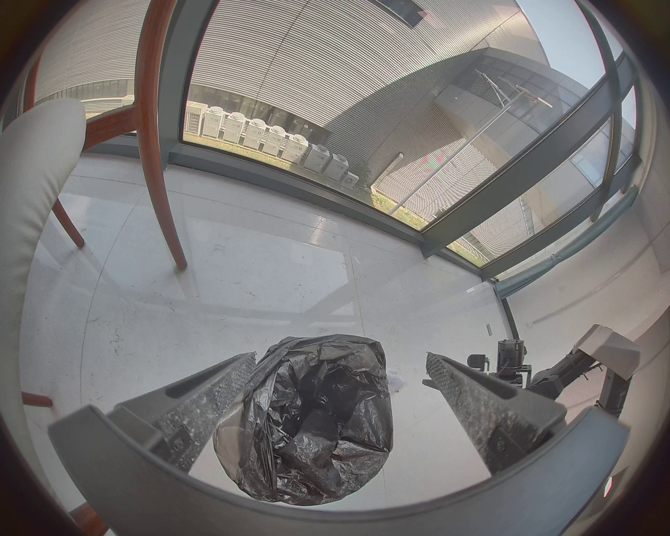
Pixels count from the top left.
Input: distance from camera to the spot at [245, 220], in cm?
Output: ~55.9 centimetres
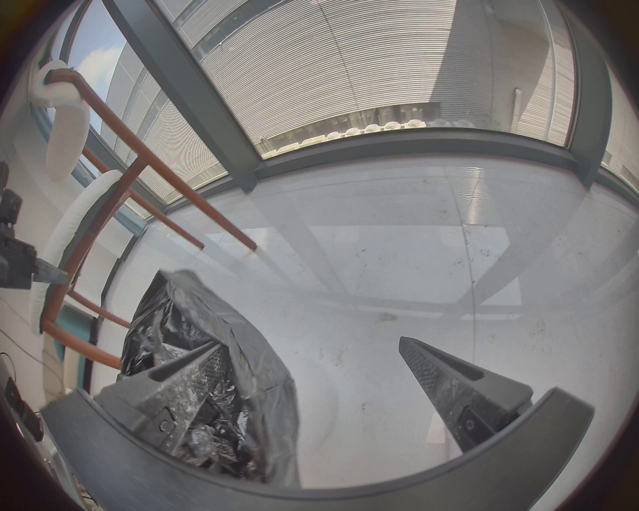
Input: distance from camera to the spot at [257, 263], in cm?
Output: ~48.3 centimetres
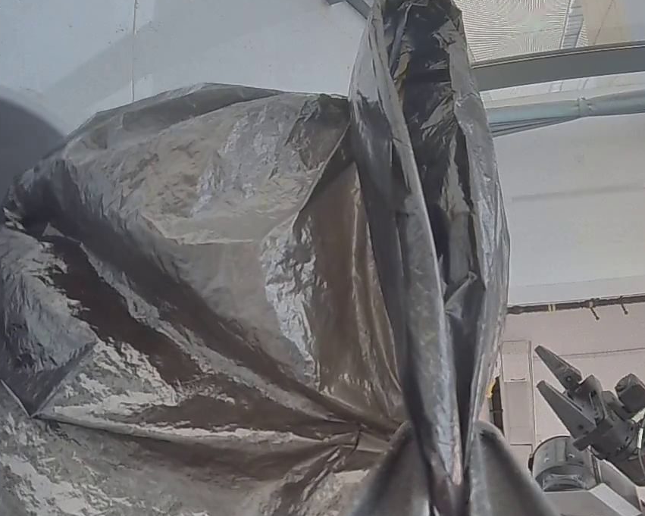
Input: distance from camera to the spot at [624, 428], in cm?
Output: ~34.7 centimetres
